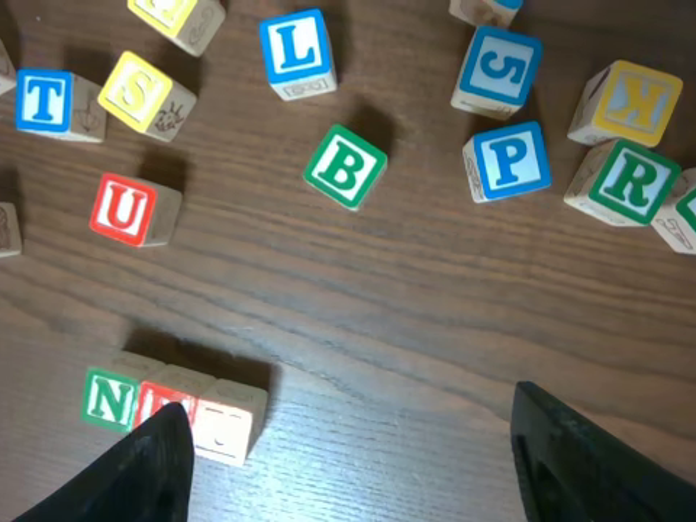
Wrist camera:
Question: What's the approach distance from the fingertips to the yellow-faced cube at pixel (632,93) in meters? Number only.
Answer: 0.143

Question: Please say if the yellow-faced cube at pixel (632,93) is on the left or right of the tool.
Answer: right

